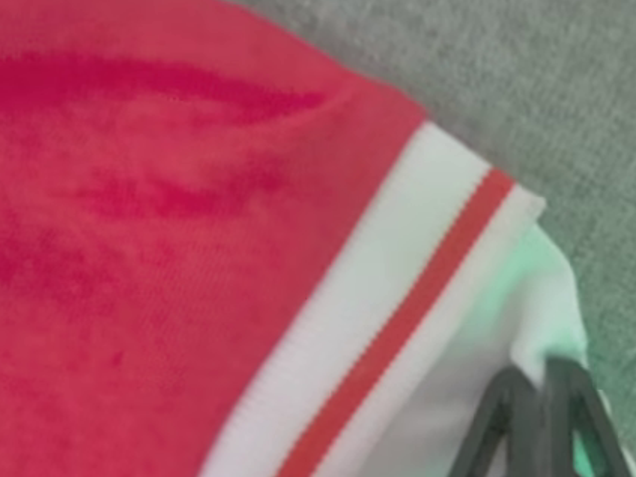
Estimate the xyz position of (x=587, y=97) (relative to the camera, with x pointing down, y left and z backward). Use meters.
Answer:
(-0.023, -0.042, -0.113)

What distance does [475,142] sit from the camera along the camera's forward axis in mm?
116

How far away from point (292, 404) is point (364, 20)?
0.198 ft

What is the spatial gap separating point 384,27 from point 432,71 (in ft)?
0.033

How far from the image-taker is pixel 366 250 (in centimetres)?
10.0

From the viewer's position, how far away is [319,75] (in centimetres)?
10.4

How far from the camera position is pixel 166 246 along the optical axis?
10.8 cm

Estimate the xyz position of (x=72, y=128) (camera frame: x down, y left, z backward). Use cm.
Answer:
(-1.5, 3.2, -11.2)

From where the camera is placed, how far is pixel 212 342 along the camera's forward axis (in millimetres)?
105

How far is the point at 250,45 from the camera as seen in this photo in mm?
105

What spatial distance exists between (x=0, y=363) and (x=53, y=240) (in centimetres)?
1.8

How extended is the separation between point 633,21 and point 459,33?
1.12 inches

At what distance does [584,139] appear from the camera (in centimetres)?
11.3

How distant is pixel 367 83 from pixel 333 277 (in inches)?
1.04

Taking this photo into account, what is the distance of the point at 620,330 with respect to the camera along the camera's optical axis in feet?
0.365

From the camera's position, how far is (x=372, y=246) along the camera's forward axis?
100 mm

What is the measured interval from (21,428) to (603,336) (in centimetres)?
8.3

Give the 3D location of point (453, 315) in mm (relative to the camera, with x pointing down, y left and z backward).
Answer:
(10, -17, -97)
